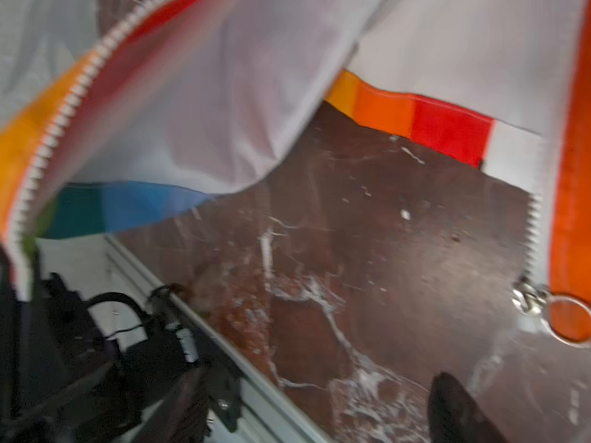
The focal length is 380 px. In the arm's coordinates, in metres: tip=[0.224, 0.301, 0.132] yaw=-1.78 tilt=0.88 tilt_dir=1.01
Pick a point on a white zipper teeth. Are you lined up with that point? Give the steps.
White zipper teeth: pixel (110, 41)
Spot straight below the gripper: (507, 253)
Offset right in the image ≈ -0.072 m
Offset up in the image ≈ 0.082 m
Image right, in the arm's axes = (cos(yaw), sin(yaw)) = (cos(-1.78), sin(-1.78)) = (-0.208, -0.978)
Image up, in the arm's axes = (-sin(yaw), cos(yaw)) = (0.978, -0.208)
Move = offset right × image right + offset up × image up = -0.072 × (-0.208, -0.978) + 0.082 × (0.978, -0.208) = (0.095, 0.053) m
Goal = tip + move = (0.224, 0.301) + (0.095, 0.053) = (0.319, 0.354) m
Length of the move = √(0.095² + 0.053²) = 0.109 m
Lined up (within 0.02 m)? 0.109 ≥ 0.02, so no
